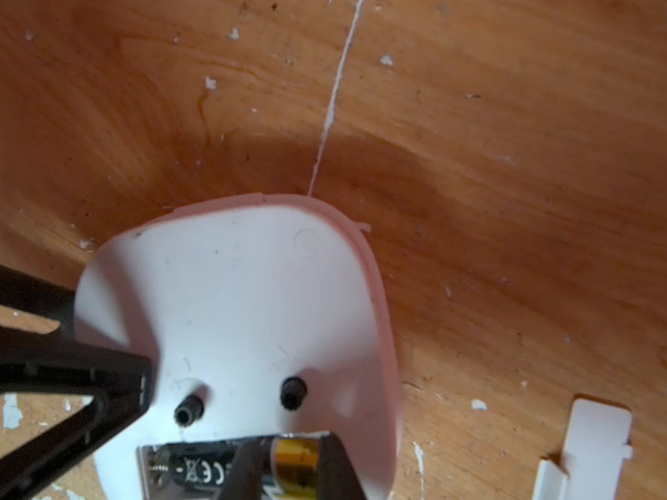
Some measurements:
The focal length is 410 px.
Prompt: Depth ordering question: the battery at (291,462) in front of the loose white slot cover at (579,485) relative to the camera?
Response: Yes.

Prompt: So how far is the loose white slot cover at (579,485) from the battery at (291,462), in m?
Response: 0.102 meters.

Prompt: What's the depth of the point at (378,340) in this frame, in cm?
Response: 11.7 centimeters.

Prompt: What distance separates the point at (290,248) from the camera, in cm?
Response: 11.5 centimeters.

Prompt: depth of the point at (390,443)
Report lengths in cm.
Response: 11.8 centimeters.

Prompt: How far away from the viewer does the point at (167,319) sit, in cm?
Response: 11.6 centimeters.

